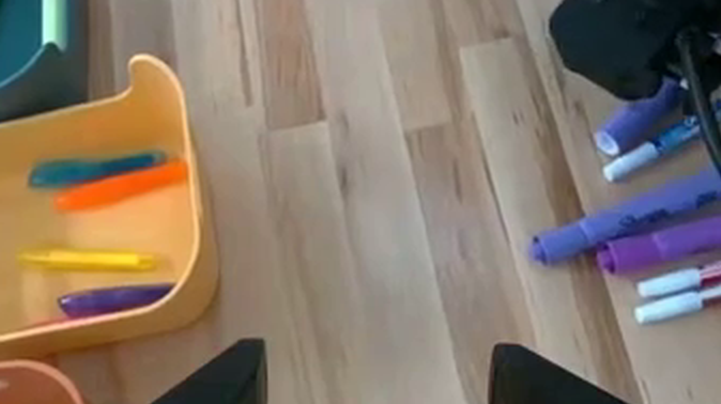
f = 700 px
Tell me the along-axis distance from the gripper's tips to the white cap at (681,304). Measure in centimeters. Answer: 23.2 centimeters
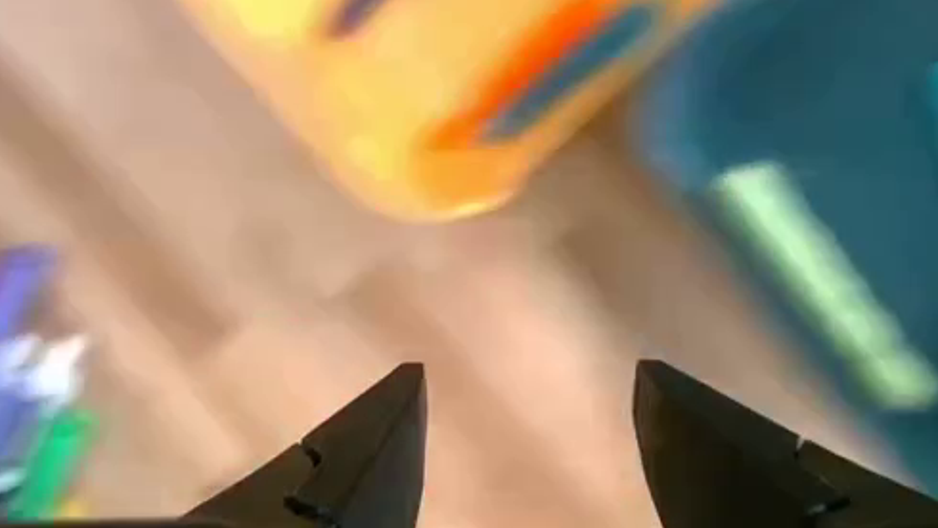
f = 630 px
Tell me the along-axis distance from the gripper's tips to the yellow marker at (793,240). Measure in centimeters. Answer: 14.2 centimeters
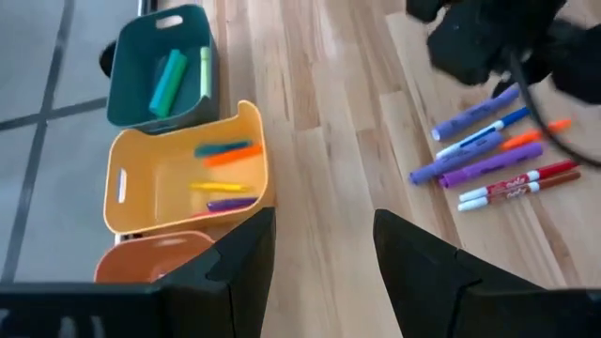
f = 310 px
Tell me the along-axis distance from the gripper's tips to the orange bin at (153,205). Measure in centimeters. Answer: 29.1 centimeters
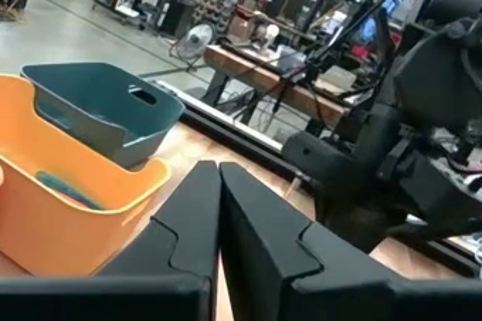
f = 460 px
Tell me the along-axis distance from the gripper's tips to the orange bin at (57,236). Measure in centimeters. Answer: 16.6 centimeters
